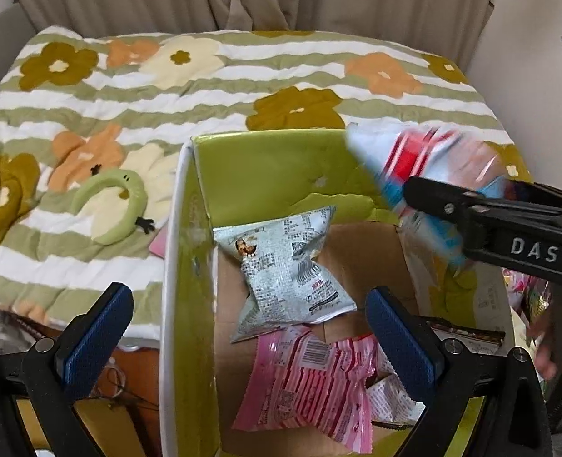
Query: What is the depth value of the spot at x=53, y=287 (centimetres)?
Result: 40.5
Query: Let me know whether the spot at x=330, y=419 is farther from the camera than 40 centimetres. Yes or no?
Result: no
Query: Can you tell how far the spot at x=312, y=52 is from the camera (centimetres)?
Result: 83.3
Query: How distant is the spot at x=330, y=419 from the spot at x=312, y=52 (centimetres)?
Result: 100.0
